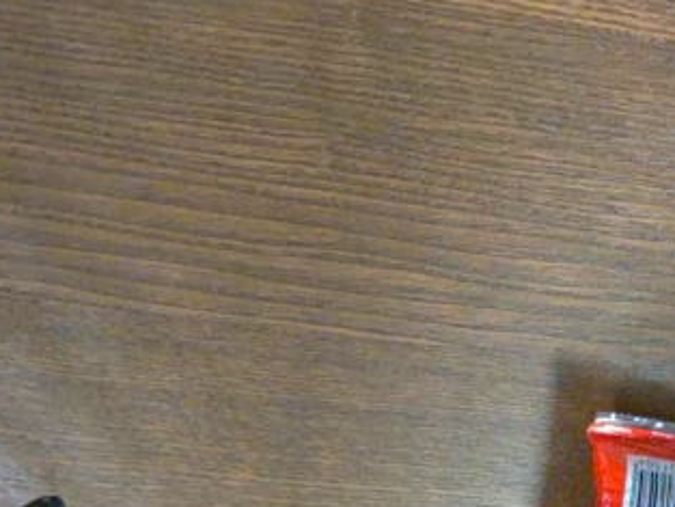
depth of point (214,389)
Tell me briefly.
The estimated depth of point (214,389) from the camera is 23.8 centimeters.
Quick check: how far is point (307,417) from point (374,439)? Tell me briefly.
Between point (307,417) and point (374,439), the distance is 2.4 centimeters.
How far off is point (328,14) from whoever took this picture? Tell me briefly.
From the lens, point (328,14) is about 22.0 centimeters away.
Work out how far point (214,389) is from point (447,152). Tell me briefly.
In the real scene, point (214,389) and point (447,152) are separated by 10.9 centimeters, point to point.
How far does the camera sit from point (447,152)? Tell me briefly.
Looking through the camera, point (447,152) is about 22.3 centimeters away.
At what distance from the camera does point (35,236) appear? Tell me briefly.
Measured from the camera, point (35,236) is 23.4 centimeters away.
